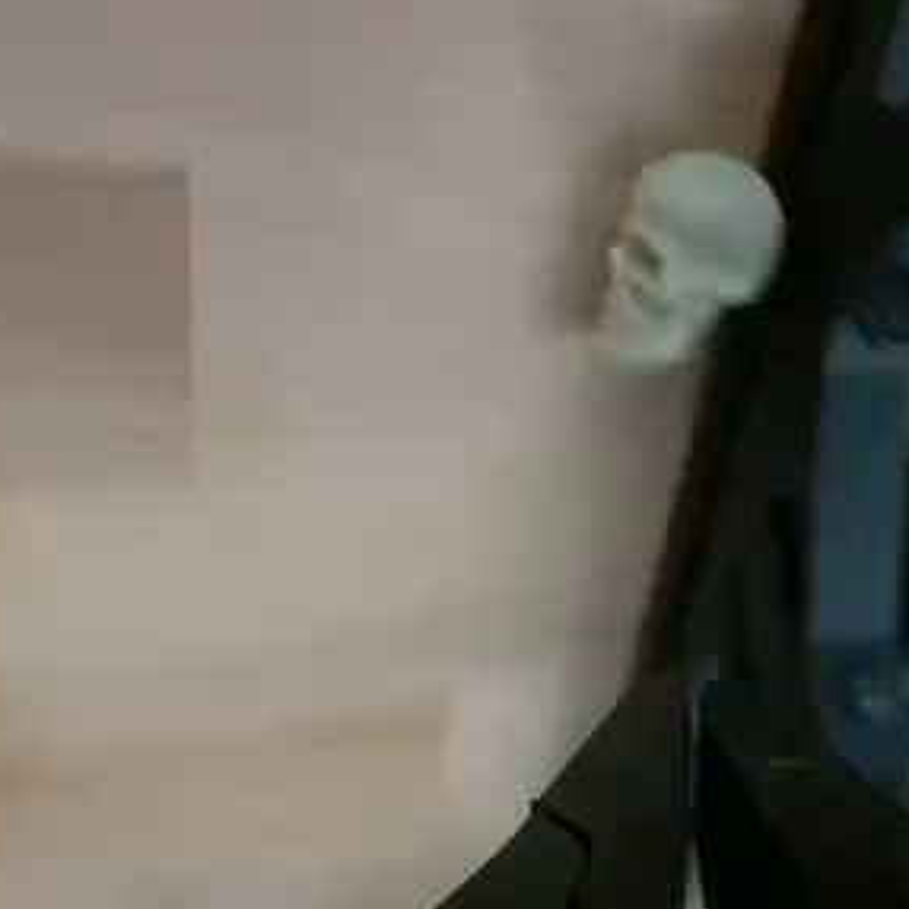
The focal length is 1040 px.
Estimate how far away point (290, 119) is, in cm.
12.7
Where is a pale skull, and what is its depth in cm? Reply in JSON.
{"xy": [694, 252], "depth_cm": 14.8}
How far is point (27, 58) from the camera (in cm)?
11.2
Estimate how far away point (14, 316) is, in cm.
12.6
